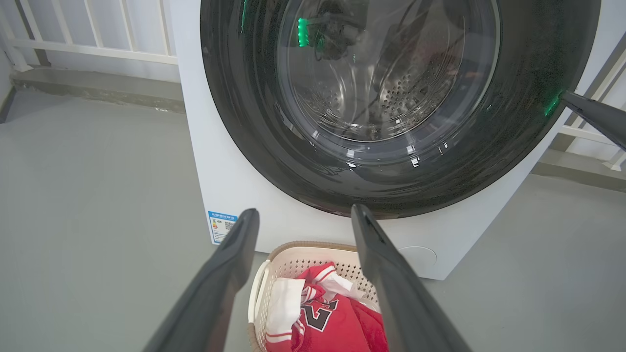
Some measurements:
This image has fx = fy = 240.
deeper object, pixel (309,243) vs pixel (362,193):
pixel (309,243)
camera distance the washing machine seen at (230,195) minus pixel (467,136) (meters):
0.128
pixel (74,243) depth (meters):
0.514
